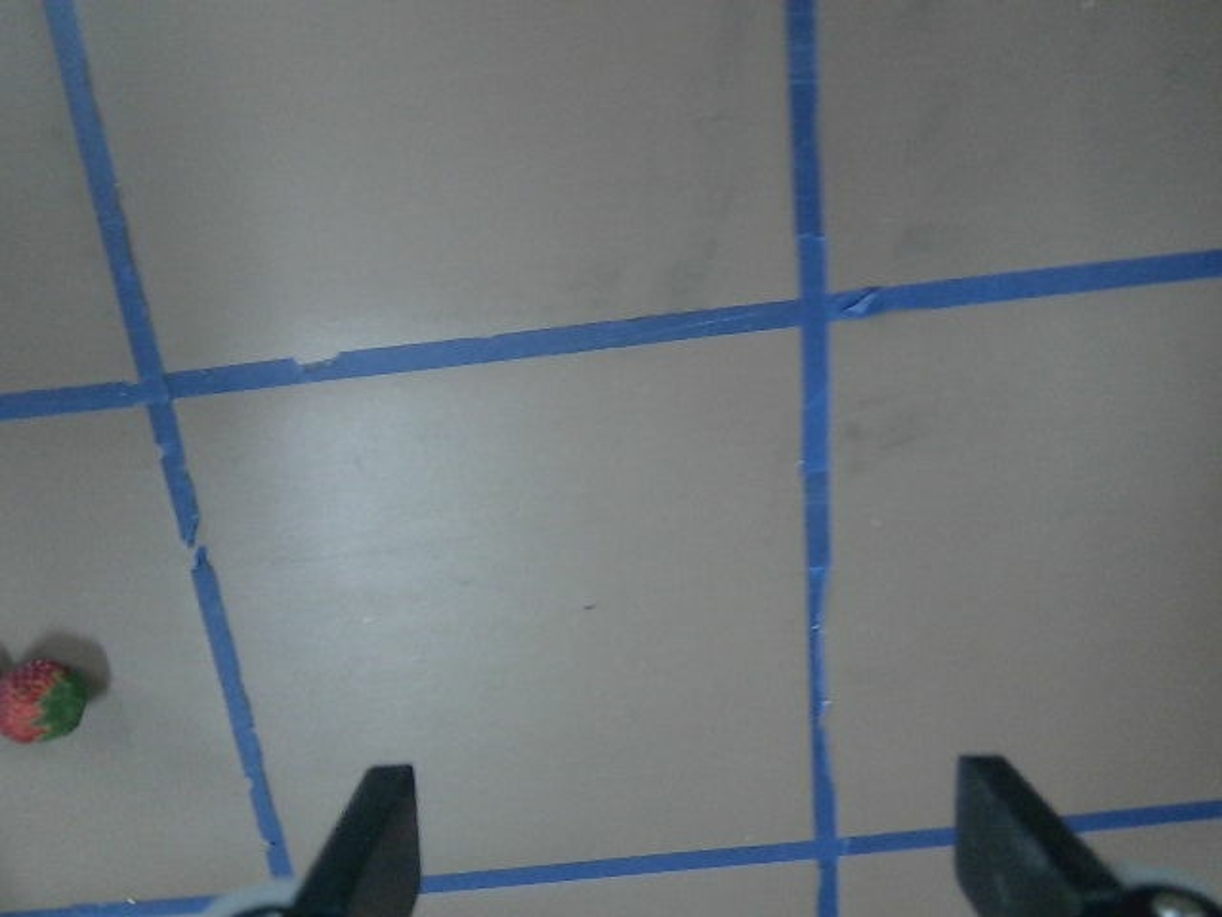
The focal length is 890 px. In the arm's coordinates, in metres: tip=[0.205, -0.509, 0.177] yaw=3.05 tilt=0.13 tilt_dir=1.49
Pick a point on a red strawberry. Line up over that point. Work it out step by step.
Red strawberry: at (41, 692)
Spot straight below the gripper: (648, 495)
Offset right in the image ≈ -0.237 m
Offset up in the image ≈ -0.067 m
Image right, in the arm's axes = (cos(yaw), sin(yaw)) = (cos(3.05), sin(3.05)) = (-0.996, 0.091)
Image up, in the arm's axes = (-sin(yaw), cos(yaw)) = (-0.091, -0.996)
Move = offset right * image right + offset up * image up = -0.237 * (-0.996, 0.091) + (-0.067) * (-0.091, -0.996) = (0.242, 0.045) m
Target = tip + move = (0.205, -0.509) + (0.242, 0.045) = (0.447, -0.464) m
Distance to move = sqrt(0.242^2 + 0.045^2) = 0.246 m
Already lined up (within 0.02 m)? 0.246 >= 0.02, so no
